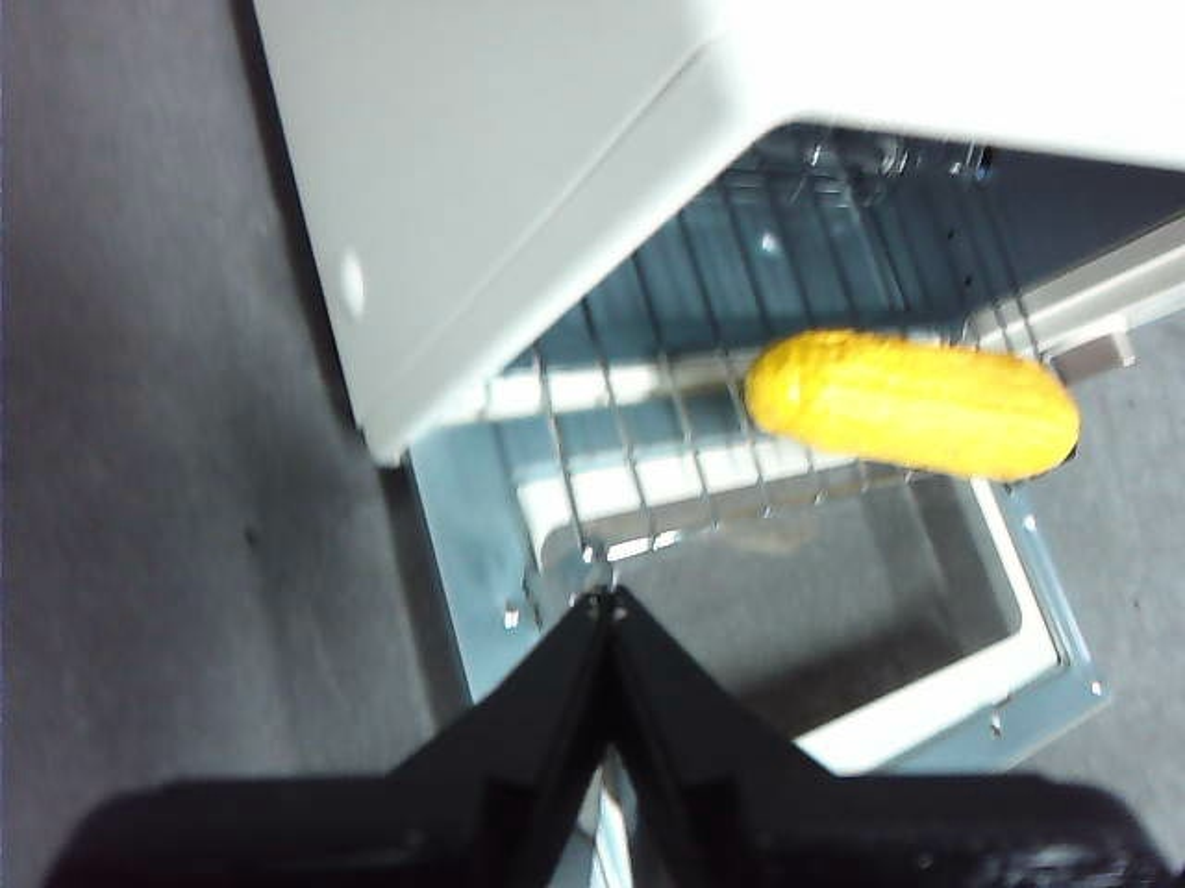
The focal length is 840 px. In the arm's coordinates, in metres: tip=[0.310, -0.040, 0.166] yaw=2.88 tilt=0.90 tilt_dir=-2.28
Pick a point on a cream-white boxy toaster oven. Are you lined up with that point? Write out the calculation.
Cream-white boxy toaster oven: pixel (500, 167)
Where the gripper would land if lowered vertically: (353, 741)
Gap right in the image ~ -0.019 m, after correcting for the viewing angle (in raw pixels, the point is right of the landing spot)
Gap up in the image ~ 0.087 m
Image right, in the arm's axes = (cos(yaw), sin(yaw)) = (cos(2.88), sin(2.88)) = (-0.966, 0.259)
Image up, in the arm's axes = (-sin(yaw), cos(yaw)) = (-0.259, -0.966)
Move = gap right * image right + gap up * image up = -0.019 * (-0.966, 0.259) + 0.087 * (-0.259, -0.966) = (-0.004, -0.089) m
Target = tip + move = (0.310, -0.040) + (-0.004, -0.089) = (0.306, -0.129) m
Length of the move = sqrt((-0.004)**2 + (-0.089)**2) = 0.089 m
Lined up (within 0.02 m)? 0.089 >= 0.02, so no
